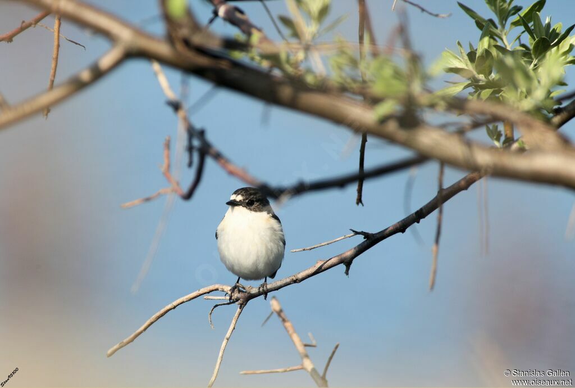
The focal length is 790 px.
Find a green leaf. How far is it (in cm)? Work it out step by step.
Position in the image: (453, 89)
Edges: (436, 94), (470, 83)
Size in pixels = √((470 − 436)² + (94 − 83)²) = 36 px
Real size ≈ 2.6 cm
Distance from the camera = focal length × real size ÷ size in pixels = 790 × 2.6 ÷ 36 = 57.1 cm
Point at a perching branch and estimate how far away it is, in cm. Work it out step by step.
Position in the image: (320, 264)
Edges: (108, 353), (481, 175)
Size in pixels = √((481 − 108)² + (353 − 175)²) = 413 px
Real size ≈ 32.3 cm
Distance from the camera = focal length × real size ÷ size in pixels = 790 × 32.3 ÷ 413 = 61.8 cm
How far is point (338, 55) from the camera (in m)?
0.460
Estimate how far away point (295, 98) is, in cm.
42.4
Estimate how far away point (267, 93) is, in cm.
42.3
